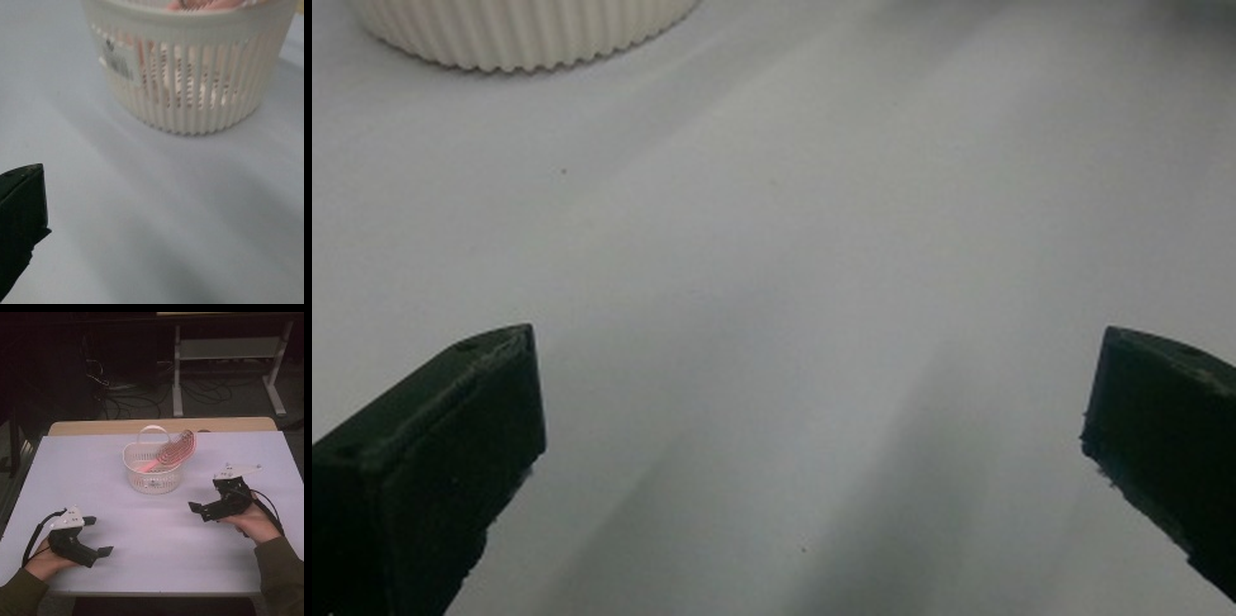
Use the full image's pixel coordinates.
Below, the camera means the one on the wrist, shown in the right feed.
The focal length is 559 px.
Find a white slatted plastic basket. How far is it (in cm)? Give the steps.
Pixel: (528, 29)
Edges: (377, 35), (654, 35)
Span in the image = 654 - 377 = 277 px
Actual span: about 9.8 cm
Distance from the camera = focal length * actual span / span in the image = 559 * 9.8 / 277 = 19.8 cm
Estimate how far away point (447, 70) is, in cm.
20.2
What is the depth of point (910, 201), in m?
0.186
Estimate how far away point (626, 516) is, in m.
0.119
